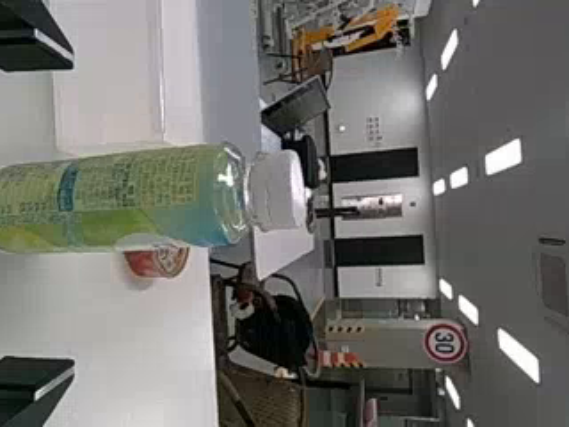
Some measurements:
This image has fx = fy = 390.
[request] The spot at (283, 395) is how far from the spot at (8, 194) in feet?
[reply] 5.0 feet
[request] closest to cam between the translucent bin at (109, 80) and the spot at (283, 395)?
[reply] the translucent bin at (109, 80)
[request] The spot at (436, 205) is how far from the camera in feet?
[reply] 22.1 feet
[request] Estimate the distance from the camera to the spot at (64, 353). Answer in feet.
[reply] 0.9 feet
